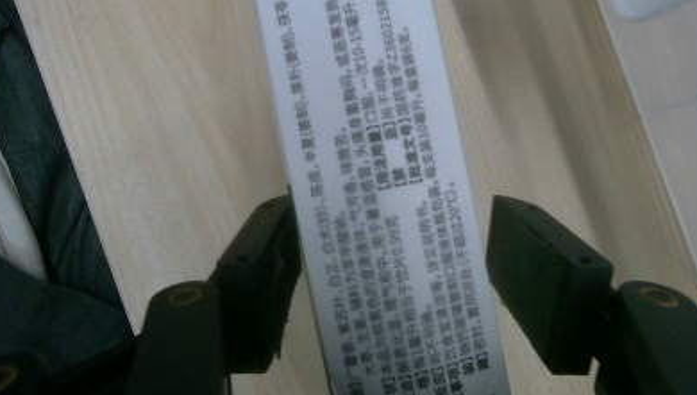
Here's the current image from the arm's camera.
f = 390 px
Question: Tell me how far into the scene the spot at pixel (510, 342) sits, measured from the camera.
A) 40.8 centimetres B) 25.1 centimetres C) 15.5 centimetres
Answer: C

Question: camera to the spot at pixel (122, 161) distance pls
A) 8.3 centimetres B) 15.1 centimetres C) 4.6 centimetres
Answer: B

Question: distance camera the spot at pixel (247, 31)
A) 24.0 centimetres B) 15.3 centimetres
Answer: B

